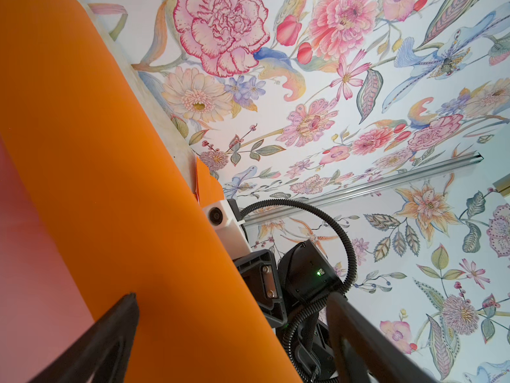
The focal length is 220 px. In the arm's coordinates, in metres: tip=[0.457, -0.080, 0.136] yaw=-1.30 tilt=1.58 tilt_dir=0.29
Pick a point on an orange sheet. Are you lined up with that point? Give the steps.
Orange sheet: pixel (189, 283)
Spot straight below the gripper: (11, 361)
Error right in the image ≈ -0.008 m (measured in the arm's xy plane; from this camera angle, the point appears right of the landing spot)
Error up in the image ≈ 0.011 m
Image right, in the arm's axes = (cos(yaw), sin(yaw)) = (cos(-1.30), sin(-1.30)) = (0.267, -0.964)
Image up, in the arm's axes = (-sin(yaw), cos(yaw)) = (0.964, 0.267)
Move = error right × image right + error up × image up = -0.008 × (0.267, -0.964) + 0.011 × (0.964, 0.267) = (0.008, 0.011) m
Target = tip + move = (0.457, -0.080) + (0.008, 0.011) = (0.465, -0.069) m
Distance to move = √(0.008² + 0.011²) = 0.014 m
Lined up (within 0.02 m)? 0.014 < 0.02, so yes
